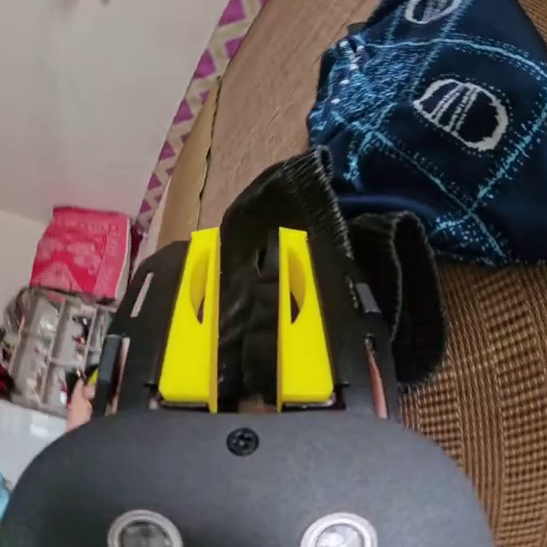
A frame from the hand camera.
Compared with the spot at pixel column 226, row 131, is the spot at pixel column 142, row 226 closer to the camera? (Y/N)
=> N
camera to the spot at pixel column 22, row 254 distance pls
I need it in centimeters.
=> 252.8 centimetres
From this vantage point, how far off is the spot at pixel column 476, row 360 in centimeters?
=> 17.7 centimetres
Can you tell how far the spot at pixel column 435, row 418 is from the camera in centimeters?
=> 19.3 centimetres
i need the depth for the spot at pixel column 106, row 20
I need it in centimeters.
=> 102.6 centimetres
How far into the scene is the spot at pixel column 431, row 296, counting from the camera in centimeters?
=> 20.2 centimetres
